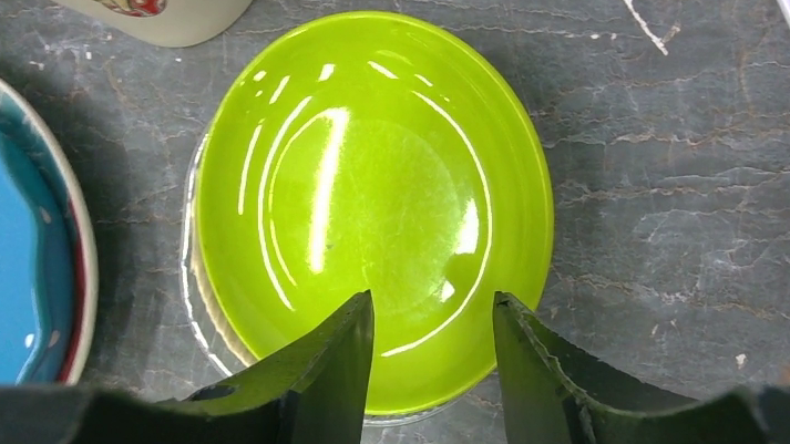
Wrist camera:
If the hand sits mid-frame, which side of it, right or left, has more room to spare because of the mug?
right
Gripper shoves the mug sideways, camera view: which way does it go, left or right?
left
